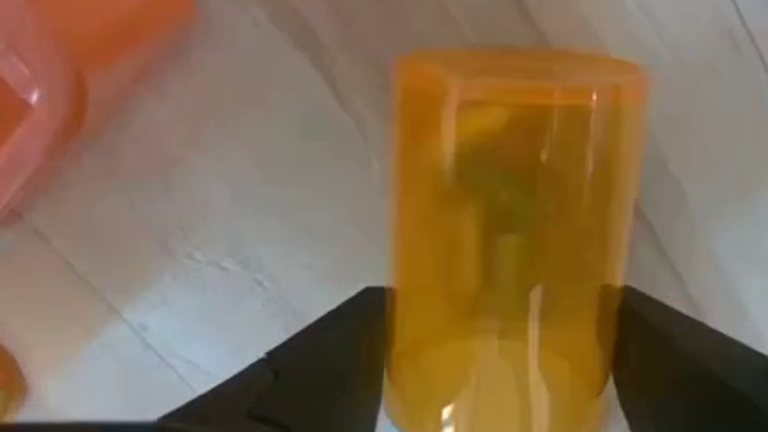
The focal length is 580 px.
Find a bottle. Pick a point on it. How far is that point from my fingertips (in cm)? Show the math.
Where the fingertips would meet: pixel (499, 305), depth ≈ 10.9 cm
Bottle: pixel (515, 248), depth ≈ 8.8 cm
Ahead = object depth − fingertip depth = 8.8 − 10.9 = -2.1 cm
Right of the fingertips ≈ 0.1 cm
Down from the fingertips ≈ -1.2 cm
Straight-line distance = √(ahead² + right² + down²) = √((-2.1)² + 0.1² + (-1.2)²) = 2.4 cm
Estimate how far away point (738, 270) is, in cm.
11.9
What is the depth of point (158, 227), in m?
0.13
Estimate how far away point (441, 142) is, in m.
0.09
